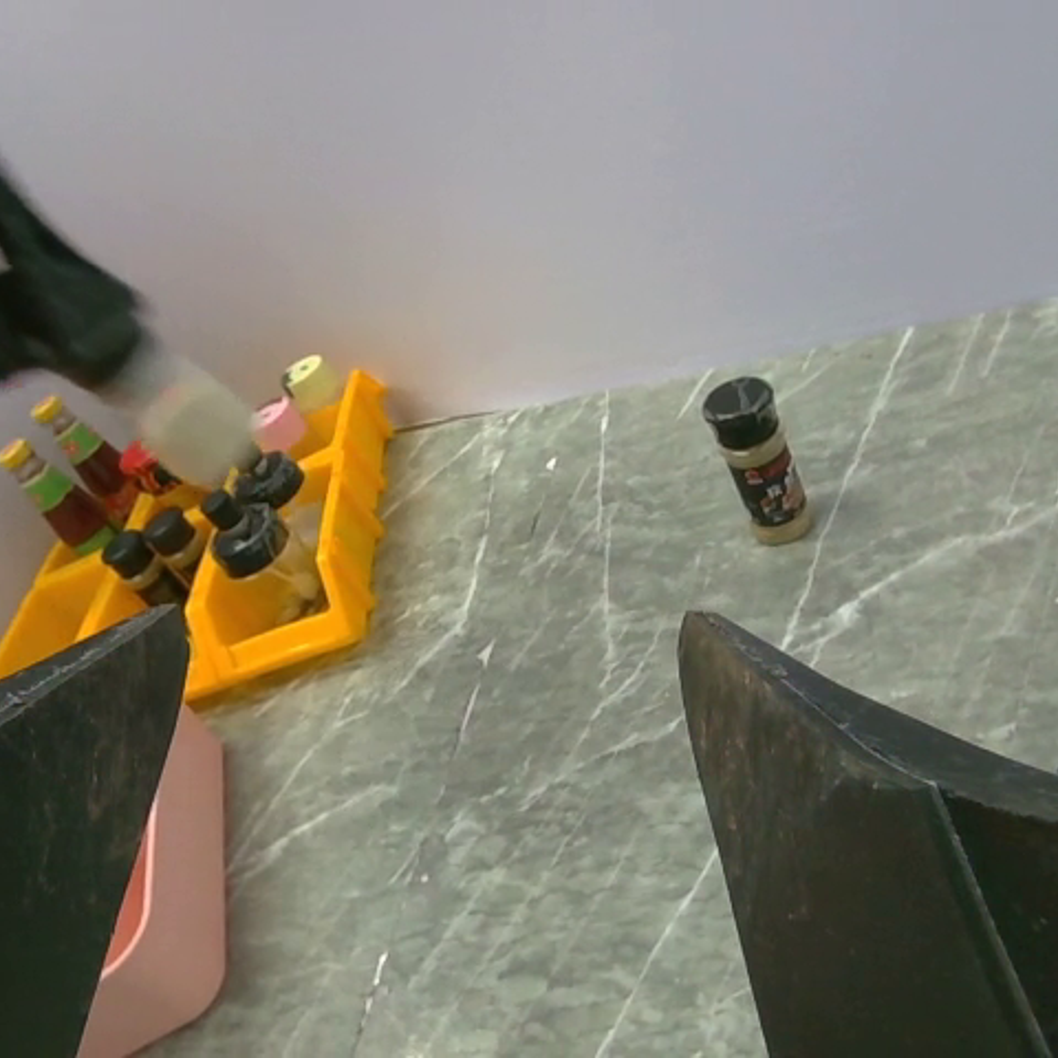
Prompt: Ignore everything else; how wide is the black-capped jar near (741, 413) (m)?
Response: roughly 0.03 m

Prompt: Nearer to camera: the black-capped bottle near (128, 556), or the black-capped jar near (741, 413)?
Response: the black-capped jar

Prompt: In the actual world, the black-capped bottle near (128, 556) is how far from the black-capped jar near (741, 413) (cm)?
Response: roughly 51 cm

